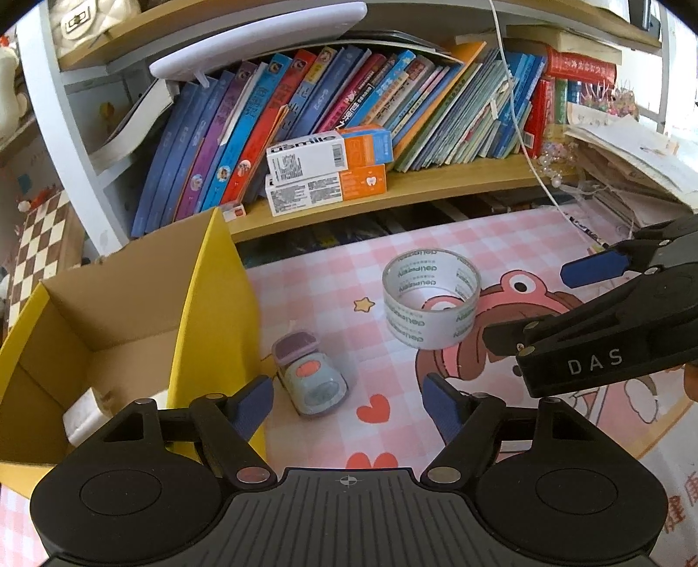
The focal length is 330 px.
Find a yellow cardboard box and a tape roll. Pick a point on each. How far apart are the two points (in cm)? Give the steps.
Yellow cardboard box: at (165, 313), depth ~ 30.0 cm
Tape roll: at (420, 278), depth ~ 31.0 cm
Difference in the image plane ~ 26.2 cm
Depth difference = 31.0 - 30.0 = 1.0 cm
Distance = sqrt(difference in the image plane**2 + depth difference**2) = sqrt(26.2**2 + 1.0**2) = 26.2 cm
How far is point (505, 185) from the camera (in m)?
0.396
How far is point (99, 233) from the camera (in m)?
0.298
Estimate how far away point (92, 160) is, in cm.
27.1
